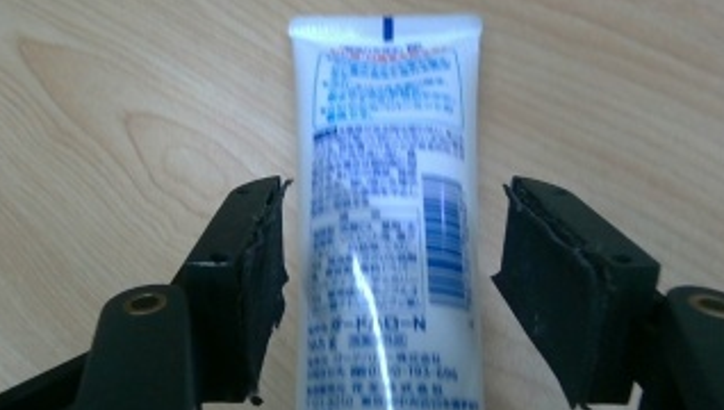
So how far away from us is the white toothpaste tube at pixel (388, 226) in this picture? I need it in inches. 4.5
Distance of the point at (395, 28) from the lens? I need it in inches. 5.9
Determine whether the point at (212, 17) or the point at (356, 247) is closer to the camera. point at (356, 247)
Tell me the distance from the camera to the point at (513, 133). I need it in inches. 6.0
